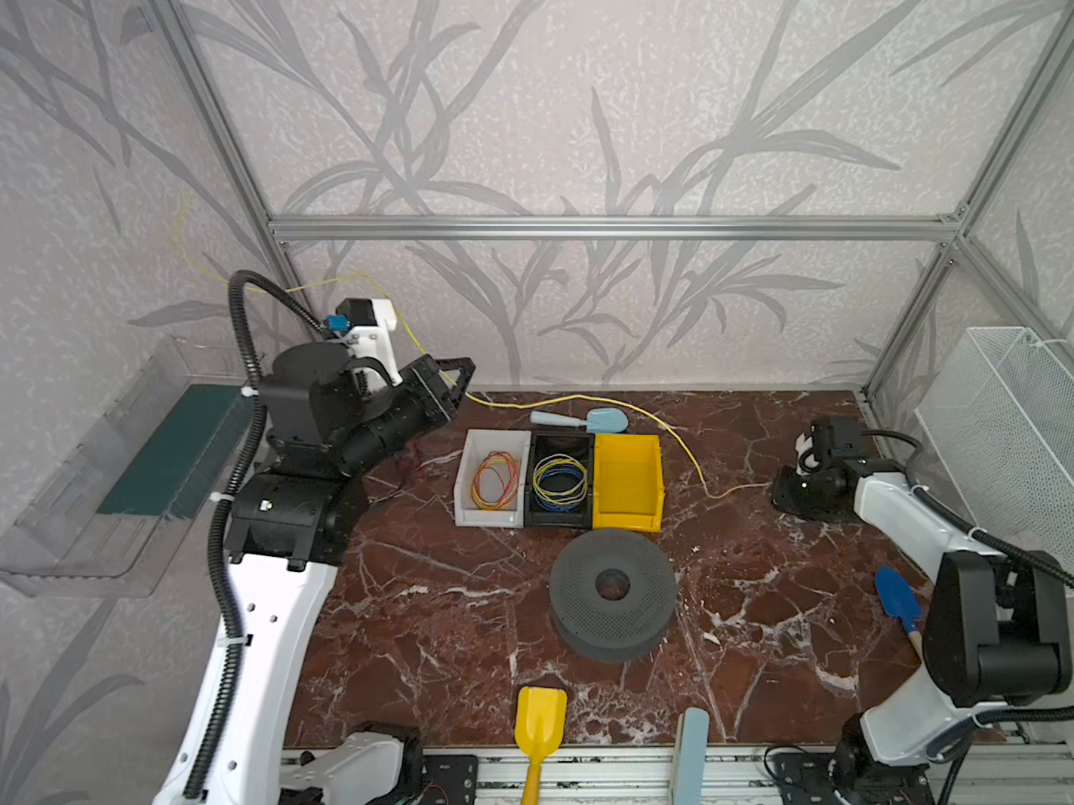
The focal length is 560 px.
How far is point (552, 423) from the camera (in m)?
1.178
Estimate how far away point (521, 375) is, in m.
1.253
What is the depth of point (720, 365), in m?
1.242
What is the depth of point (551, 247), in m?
1.023
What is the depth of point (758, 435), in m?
1.160
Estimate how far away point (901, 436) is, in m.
0.804
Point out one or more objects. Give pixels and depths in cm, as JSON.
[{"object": "grey perforated cable spool", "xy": [646, 610], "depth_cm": 84.7}, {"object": "orange and red cable coil", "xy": [494, 484], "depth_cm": 101.3}, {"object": "black storage bin", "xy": [573, 443], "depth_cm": 108.1}, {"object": "white storage bin", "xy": [492, 480], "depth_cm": 103.9}, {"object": "aluminium frame rail", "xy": [930, 230], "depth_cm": 96.7}]
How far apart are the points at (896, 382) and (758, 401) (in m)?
0.301
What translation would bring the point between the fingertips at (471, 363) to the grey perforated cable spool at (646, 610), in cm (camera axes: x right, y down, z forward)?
22.1, 34.7, 22.6
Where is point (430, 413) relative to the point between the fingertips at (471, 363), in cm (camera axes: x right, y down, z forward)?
-2.3, 6.0, -8.1
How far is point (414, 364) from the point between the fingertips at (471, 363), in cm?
10.8
